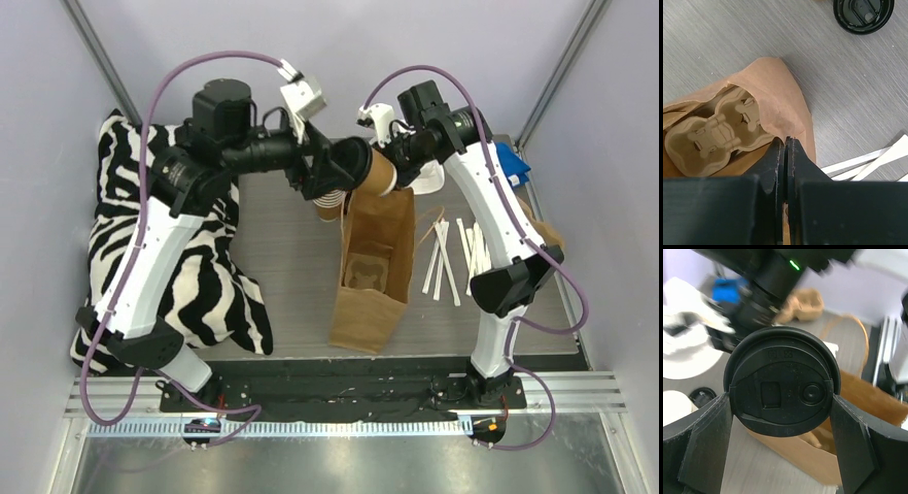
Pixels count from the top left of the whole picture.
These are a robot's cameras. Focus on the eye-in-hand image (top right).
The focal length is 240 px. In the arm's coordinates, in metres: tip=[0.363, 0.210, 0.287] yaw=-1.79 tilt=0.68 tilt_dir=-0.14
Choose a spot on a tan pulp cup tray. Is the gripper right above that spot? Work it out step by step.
Tan pulp cup tray: at (713, 135)
Going straight down, the gripper lands at: (800, 95)
Gap right in the image ≈ -0.146 m
Gap up in the image ≈ -0.067 m
Image right, in the arm's axes = (cos(yaw), sin(yaw)) = (cos(-1.79), sin(-1.79)) = (-0.217, -0.976)
Image up, in the arm's axes = (-sin(yaw), cos(yaw)) = (0.976, -0.217)
Move = gap right × image right + gap up × image up = -0.146 × (-0.217, -0.976) + (-0.067) × (0.976, -0.217) = (-0.034, 0.157) m
Goal = tip + move = (0.363, 0.210) + (-0.034, 0.157) = (0.329, 0.367) m
Length of the move = √((-0.034)² + 0.157²) = 0.161 m
Lined up (within 0.02 m)? 0.161 ≥ 0.02, so no
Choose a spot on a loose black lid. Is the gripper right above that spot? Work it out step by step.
Loose black lid: at (864, 3)
Going straight down, the gripper lands at: (800, 95)
Gap right in the image ≈ 0.097 m
Gap up in the image ≈ 0.148 m
Image right, in the arm's axes = (cos(yaw), sin(yaw)) = (cos(-1.79), sin(-1.79)) = (-0.217, -0.976)
Image up, in the arm's axes = (-sin(yaw), cos(yaw)) = (0.976, -0.217)
Move = gap right × image right + gap up × image up = 0.097 × (-0.217, -0.976) + 0.148 × (0.976, -0.217) = (0.123, -0.127) m
Goal = tip + move = (0.363, 0.210) + (0.123, -0.127) = (0.486, 0.083) m
Length of the move = √(0.123² + (-0.127)²) = 0.177 m
Lined up (within 0.02 m)? 0.177 ≥ 0.02, so no
